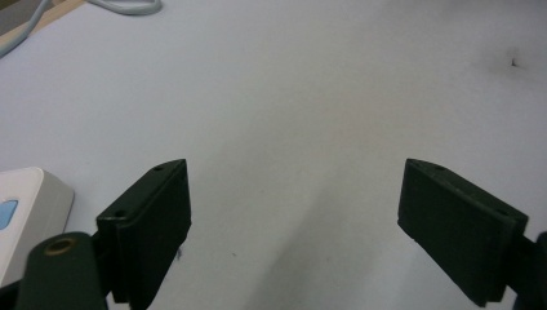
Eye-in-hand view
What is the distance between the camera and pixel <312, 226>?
Approx. 16.7 cm.
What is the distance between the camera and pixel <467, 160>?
Approx. 18.1 cm.
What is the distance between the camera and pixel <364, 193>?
Approx. 17.5 cm.
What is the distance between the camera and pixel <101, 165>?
Approx. 21.0 cm.
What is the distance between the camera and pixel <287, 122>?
Approx. 21.4 cm.
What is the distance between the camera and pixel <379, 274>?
Approx. 14.9 cm.
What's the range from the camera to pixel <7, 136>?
Approx. 23.8 cm.
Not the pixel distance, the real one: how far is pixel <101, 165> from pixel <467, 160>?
Approx. 25.7 cm.
